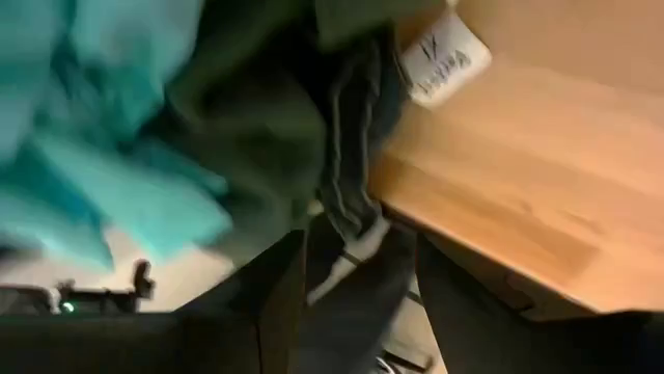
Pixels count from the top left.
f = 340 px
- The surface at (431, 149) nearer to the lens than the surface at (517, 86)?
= no
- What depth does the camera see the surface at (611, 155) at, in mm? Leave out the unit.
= 164
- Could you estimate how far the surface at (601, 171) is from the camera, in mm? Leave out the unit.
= 171
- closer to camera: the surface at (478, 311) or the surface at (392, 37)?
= surface at (478, 311)
